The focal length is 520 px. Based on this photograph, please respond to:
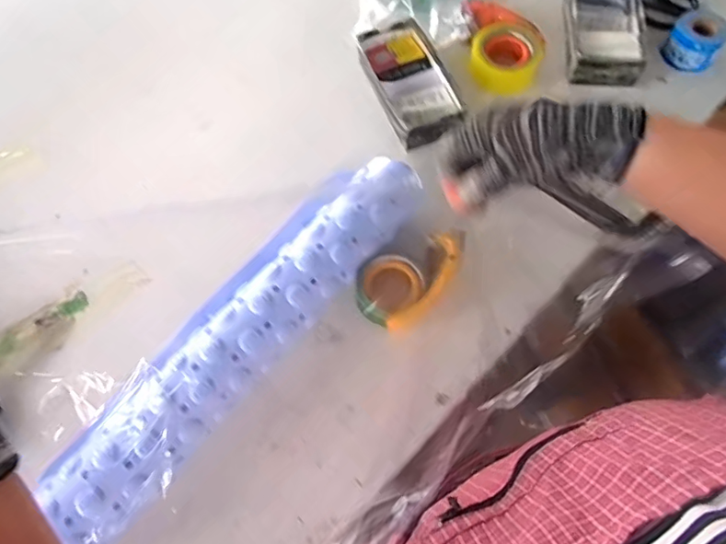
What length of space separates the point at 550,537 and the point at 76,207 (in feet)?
2.510

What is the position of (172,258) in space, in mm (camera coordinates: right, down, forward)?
(-281, -21, 761)

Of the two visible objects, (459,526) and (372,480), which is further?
(372,480)

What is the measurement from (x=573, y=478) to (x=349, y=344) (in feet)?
1.278

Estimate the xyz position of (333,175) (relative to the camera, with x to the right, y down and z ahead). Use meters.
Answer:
(-0.047, -0.152, 0.813)

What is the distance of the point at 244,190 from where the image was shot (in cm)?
82.2

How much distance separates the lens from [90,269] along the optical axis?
749mm

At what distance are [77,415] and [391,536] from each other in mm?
370

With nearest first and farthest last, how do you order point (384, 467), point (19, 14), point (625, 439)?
point (625, 439), point (384, 467), point (19, 14)

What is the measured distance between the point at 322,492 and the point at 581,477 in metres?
0.371

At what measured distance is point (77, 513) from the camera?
53.7 centimetres

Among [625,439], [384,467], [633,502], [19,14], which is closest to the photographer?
[633,502]

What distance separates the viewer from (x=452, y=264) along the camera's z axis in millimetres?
674

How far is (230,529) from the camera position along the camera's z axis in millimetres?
613

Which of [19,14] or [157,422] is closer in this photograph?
[157,422]

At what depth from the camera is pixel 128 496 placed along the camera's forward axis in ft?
1.819

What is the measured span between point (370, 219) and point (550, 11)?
60.3 cm

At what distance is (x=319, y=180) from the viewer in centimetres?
81.8

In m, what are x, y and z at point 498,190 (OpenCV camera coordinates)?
(0.111, -0.068, 0.433)

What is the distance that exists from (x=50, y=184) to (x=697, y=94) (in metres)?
1.044

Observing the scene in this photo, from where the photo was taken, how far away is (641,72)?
0.836 meters

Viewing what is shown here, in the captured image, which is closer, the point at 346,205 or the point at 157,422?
the point at 157,422

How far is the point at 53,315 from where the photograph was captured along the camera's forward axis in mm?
711
